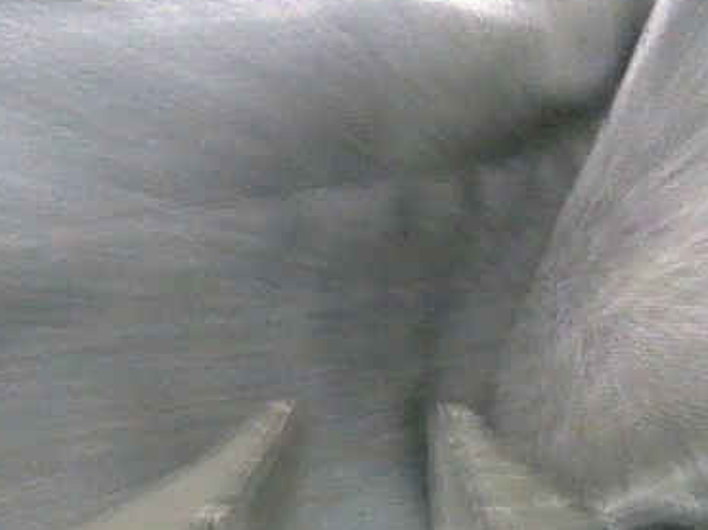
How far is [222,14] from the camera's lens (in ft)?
0.696

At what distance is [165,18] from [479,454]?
0.498 feet

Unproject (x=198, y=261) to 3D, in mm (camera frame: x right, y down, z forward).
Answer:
(-40, -1, 196)

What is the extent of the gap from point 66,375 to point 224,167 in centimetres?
6.7

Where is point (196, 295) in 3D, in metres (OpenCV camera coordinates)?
(-0.040, 0.008, 0.193)

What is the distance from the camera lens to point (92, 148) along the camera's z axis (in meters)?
0.194

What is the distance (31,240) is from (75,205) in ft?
0.045

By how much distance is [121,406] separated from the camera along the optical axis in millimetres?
179

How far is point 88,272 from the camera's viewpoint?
183 millimetres

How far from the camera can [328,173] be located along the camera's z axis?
8.37 inches

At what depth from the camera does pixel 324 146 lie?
211mm

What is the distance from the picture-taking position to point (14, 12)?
0.196 meters

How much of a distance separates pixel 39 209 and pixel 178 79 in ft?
0.162

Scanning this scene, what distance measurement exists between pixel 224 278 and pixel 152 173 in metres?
0.032

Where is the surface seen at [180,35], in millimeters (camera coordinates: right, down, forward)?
(-45, -60, 206)

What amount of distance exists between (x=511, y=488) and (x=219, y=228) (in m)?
0.126

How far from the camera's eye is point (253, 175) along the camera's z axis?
0.207 meters

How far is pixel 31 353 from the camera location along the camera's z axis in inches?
6.83
